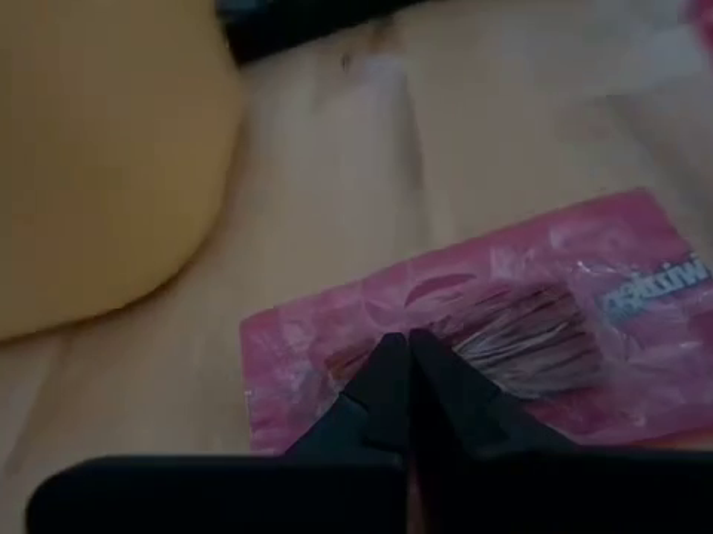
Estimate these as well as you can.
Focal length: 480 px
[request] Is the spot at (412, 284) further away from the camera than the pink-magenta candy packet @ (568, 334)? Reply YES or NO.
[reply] YES
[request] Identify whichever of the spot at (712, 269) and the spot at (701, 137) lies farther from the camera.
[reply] The spot at (701, 137)
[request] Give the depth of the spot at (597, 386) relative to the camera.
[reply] Roughly 97 mm
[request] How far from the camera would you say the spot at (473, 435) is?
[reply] Roughly 62 mm
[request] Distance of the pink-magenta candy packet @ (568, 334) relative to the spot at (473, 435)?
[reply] Roughly 54 mm
